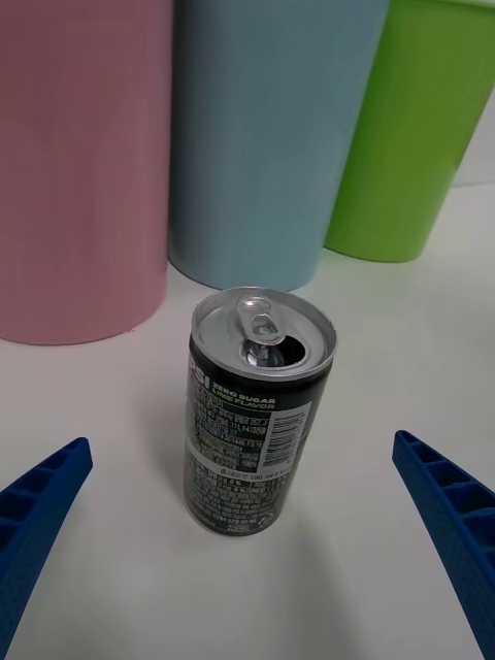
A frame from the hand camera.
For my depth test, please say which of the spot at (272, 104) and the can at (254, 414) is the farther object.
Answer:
the spot at (272, 104)
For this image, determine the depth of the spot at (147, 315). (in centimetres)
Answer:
~31.2 cm
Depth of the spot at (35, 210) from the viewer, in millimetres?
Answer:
~222 mm
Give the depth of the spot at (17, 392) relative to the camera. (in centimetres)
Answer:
~24.4 cm
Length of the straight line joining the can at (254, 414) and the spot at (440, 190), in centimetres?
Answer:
~37.6 cm
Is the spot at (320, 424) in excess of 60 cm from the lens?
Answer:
no
